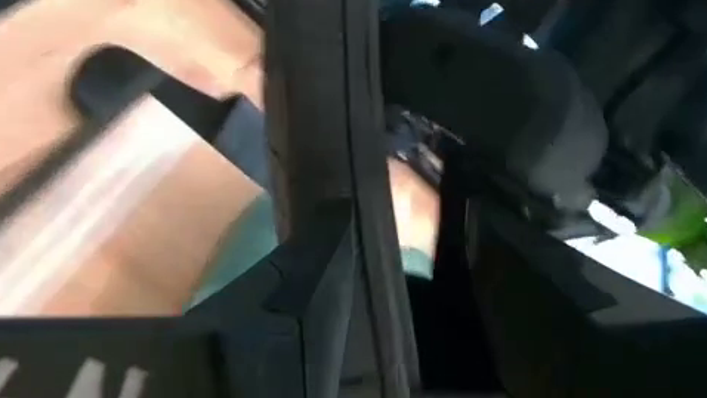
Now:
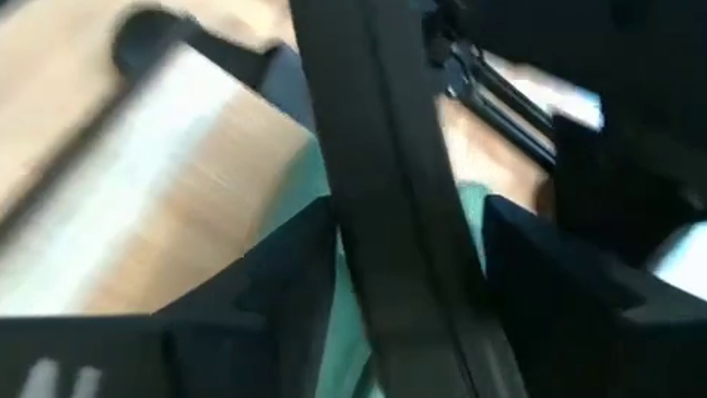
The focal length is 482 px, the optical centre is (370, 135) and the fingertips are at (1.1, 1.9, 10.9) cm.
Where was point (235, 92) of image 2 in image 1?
[191, 143]
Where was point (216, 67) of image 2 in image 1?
[174, 116]
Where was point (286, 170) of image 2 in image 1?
[234, 226]
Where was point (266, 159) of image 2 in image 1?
[216, 212]
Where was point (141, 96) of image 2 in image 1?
[99, 139]
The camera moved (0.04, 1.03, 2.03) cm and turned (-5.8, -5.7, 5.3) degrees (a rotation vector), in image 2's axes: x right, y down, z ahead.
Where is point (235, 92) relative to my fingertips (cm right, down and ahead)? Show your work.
In image 1: (191, 143)
Lens distortion: small
With the camera's turn undone = (191, 143) rotated by (5.8, 5.7, -5.3) degrees = (243, 109)
Shift in y = 109 − 92 = 17 px
Pixels from centre = 109 − 135 = -26 px
Depth = (focal length × move down − pixels from centre × move ahead) / shift = (482 × 1.03 − (-26) × 2.03) / 17 = (496.46 − (-52.78)) / 17 = 549.24 / 17 = 32.3 cm
Right of the camera = (x − centre x) × depth / focal length = (235 − 370) × 32.3 / 482 = -9.0 cm
Down from the camera = (y − centre y) × depth / focal length = (92 − 135) × 32.3 / 482 = -2.9 cm
Offset = (right, down, depth) − fingertips = (-9.0, -2.9, 32.3) − (1.1, 1.9, 10.9) = (-10.1, -4.8, 21.4) cm
Would closing now pinch that exact spot? no
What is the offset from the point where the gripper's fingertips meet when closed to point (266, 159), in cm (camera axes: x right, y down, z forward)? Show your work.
In image 1: (216, 212)
Lens distortion: small
With the camera's turn undone = (216, 212) rotated by (5.8, 5.7, -5.3) degrees = (274, 172)
Shift in y = 172 − 159 = 13 px
Pixels from centre = 172 − 135 = 37 px
Depth = (focal length × move down − pixels from centre × move ahead) / shift = (482 × 1.03 − 37 × 2.03) / 13 = (496.46 − 75.11) / 13 = 421.35 / 13 = 32.4 cm
Right of the camera = (x − centre x) × depth / focal length = (266 − 370) × 32.4 / 482 = -7.0 cm
Down from the camera = (y − centre y) × depth / focal length = (159 − 135) × 32.4 / 482 = 1.6 cm
Offset = (right, down, depth) − fingertips = (-7.0, 1.6, 32.4) − (1.1, 1.9, 10.9) = (-8.1, -0.3, 21.5) cm
Would closing now pinch that exact spot? no
